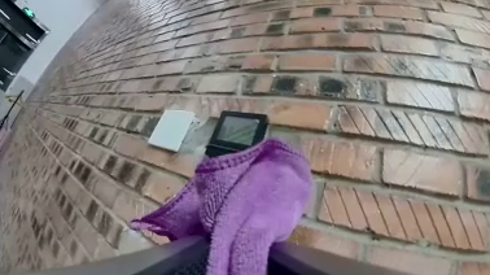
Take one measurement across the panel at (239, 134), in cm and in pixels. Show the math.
True size ≈ 9.2 cm
Edge pixels: (211, 134), (265, 134)
Size in pixels = 265 − 211 = 54 px
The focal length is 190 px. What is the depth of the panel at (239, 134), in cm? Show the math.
Depth = focal length × true size / size in pixels = 190 × 9.2 / 54 = 32.4 cm
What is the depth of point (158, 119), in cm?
44.4
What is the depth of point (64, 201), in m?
0.487
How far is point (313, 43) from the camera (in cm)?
35.4
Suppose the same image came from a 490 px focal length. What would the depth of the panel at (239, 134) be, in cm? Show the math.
Depth = focal length × true size / size in pixels = 490 × 9.2 / 54 = 83.5 cm
